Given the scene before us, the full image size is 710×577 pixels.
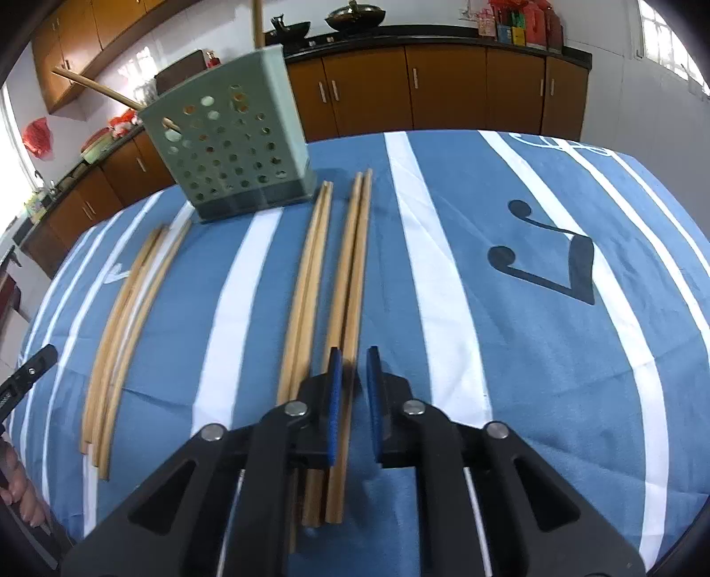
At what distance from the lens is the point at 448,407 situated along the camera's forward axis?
0.111 meters

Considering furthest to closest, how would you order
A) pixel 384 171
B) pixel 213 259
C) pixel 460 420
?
pixel 384 171 → pixel 213 259 → pixel 460 420

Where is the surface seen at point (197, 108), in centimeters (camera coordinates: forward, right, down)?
(15.0, -12.1, -14.0)

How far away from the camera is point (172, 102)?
5.49 inches

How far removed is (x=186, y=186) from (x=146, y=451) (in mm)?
226

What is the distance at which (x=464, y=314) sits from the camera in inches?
5.47

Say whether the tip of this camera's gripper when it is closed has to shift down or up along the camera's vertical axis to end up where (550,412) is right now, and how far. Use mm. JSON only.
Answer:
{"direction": "down", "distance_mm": 23}

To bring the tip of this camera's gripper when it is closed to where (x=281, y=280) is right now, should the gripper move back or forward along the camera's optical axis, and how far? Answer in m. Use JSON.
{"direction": "forward", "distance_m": 0.047}

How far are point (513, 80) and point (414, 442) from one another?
1.588 m

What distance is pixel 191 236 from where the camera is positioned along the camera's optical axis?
0.239m

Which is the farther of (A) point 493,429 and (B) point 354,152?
(B) point 354,152

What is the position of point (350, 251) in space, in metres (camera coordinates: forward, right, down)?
(0.177, -0.002, -0.025)

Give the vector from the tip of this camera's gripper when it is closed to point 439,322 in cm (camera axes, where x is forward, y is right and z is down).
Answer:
(0.9, 4.4, -1.9)

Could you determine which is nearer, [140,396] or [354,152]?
[140,396]

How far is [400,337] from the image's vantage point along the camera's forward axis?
138mm

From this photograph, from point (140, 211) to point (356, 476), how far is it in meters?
0.468

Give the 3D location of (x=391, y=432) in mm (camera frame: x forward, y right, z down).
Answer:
(71, 11, 42)

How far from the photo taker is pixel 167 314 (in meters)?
0.177

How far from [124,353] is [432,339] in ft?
0.743

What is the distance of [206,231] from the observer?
9.35 inches

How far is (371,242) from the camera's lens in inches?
7.30

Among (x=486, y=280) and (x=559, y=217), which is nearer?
(x=486, y=280)

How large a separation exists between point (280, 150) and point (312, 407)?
0.193 metres

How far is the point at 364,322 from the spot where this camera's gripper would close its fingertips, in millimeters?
26

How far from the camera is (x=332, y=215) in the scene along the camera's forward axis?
21.2cm

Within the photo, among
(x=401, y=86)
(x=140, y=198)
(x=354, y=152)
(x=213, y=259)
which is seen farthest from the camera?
(x=140, y=198)

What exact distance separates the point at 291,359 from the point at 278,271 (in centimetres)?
7.0
